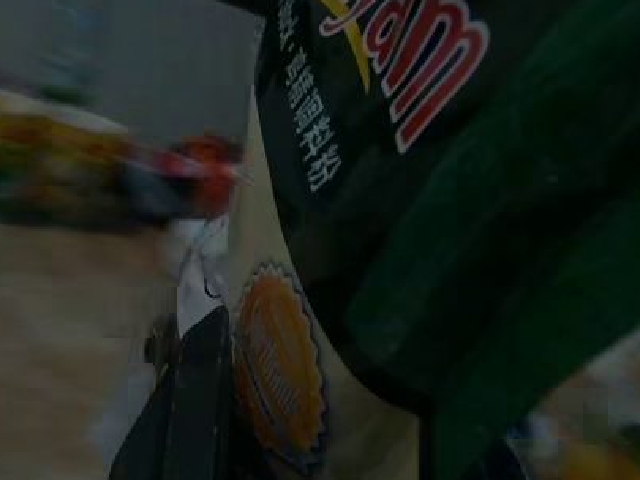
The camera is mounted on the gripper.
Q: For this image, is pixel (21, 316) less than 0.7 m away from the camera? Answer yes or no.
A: yes
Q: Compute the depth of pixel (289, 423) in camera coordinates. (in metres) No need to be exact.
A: 0.07
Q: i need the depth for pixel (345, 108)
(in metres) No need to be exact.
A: 0.07
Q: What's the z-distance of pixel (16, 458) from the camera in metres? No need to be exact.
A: 0.28
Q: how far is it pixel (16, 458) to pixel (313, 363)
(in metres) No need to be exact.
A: 0.26
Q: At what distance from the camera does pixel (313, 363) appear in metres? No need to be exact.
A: 0.07
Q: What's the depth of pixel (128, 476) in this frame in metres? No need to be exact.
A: 0.07
